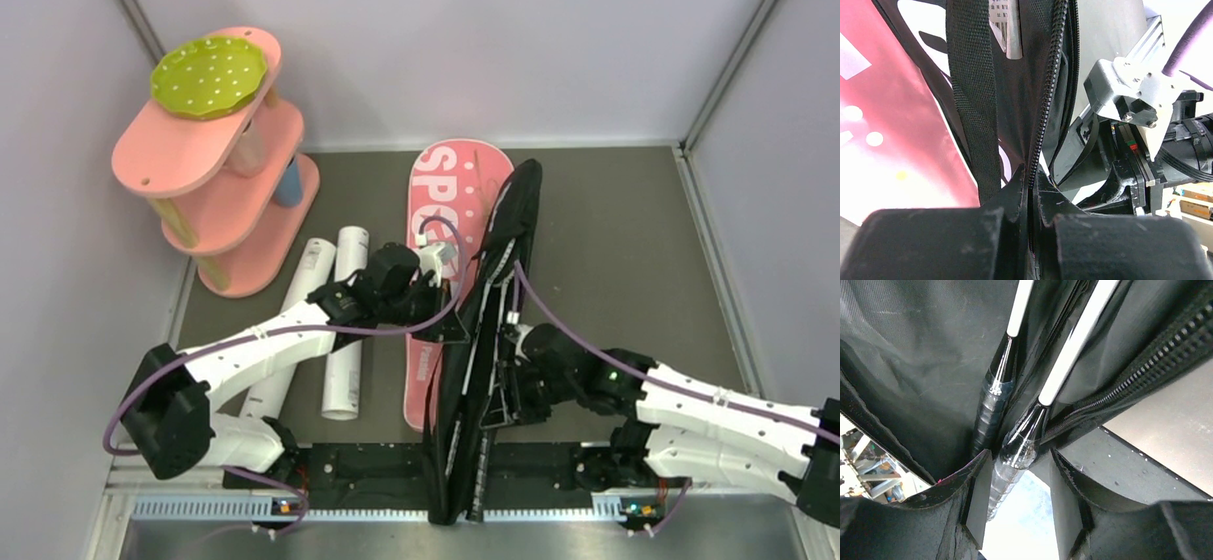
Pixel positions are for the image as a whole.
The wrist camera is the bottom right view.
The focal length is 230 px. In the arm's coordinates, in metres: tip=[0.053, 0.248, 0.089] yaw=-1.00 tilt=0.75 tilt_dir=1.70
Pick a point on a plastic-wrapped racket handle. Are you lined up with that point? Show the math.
Plastic-wrapped racket handle: at (1015, 448)
Going straight down, the gripper lands at: (1020, 452)
Gap right in the image ≈ 0.000 m
Gap up in the image ≈ 0.006 m
Image right, in the arm's axes = (cos(yaw), sin(yaw)) = (cos(-1.00), sin(-1.00)) = (0.540, -0.841)
Image up, in the arm's axes = (-sin(yaw), cos(yaw)) = (0.841, 0.540)
Move = gap right × image right + gap up × image up = 0.000 × (0.540, -0.841) + 0.006 × (0.841, 0.540) = (0.005, 0.003) m
Target = tip + move = (0.053, 0.248) + (0.005, 0.003) = (0.058, 0.251) m
Length of the move = √(0.005² + 0.003²) = 0.006 m
Lined up (within 0.02 m)? 0.006 < 0.02, so yes
